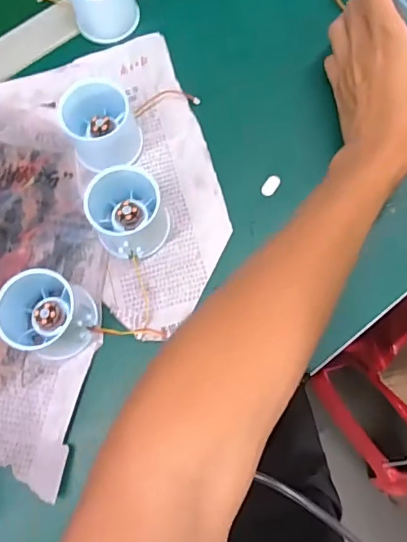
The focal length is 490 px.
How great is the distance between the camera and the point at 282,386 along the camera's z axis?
0.810 ft

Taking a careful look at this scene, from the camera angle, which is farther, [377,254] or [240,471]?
[377,254]

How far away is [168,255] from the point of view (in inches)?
14.70

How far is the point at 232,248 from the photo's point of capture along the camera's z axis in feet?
1.222

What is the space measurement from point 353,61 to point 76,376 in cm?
30.0

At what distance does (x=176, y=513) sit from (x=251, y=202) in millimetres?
243

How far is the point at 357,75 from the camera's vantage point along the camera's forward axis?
0.345m

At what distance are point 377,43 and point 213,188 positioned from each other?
0.509ft

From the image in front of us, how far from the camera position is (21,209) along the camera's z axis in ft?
1.266

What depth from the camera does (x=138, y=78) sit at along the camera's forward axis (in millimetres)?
412

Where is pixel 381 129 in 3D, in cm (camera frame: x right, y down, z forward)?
(11.9, -9.5, 32.1)

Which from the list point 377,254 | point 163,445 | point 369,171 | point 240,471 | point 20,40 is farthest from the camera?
point 20,40

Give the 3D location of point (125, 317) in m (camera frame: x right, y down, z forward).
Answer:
(-0.056, 0.033, 0.361)

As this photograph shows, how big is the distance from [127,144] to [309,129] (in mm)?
146

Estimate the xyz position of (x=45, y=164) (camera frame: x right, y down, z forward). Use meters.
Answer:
(-0.126, -0.086, 0.395)

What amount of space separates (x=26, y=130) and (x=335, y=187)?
25.2 centimetres

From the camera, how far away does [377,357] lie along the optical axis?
64.9cm

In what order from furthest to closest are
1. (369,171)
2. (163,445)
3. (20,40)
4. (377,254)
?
(20,40), (377,254), (369,171), (163,445)

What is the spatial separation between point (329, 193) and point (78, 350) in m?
0.205

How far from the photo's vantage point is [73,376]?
353mm

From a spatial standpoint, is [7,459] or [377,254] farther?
[377,254]

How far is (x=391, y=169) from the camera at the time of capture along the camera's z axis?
1.030ft

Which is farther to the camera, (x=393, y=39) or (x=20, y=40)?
(x=20, y=40)
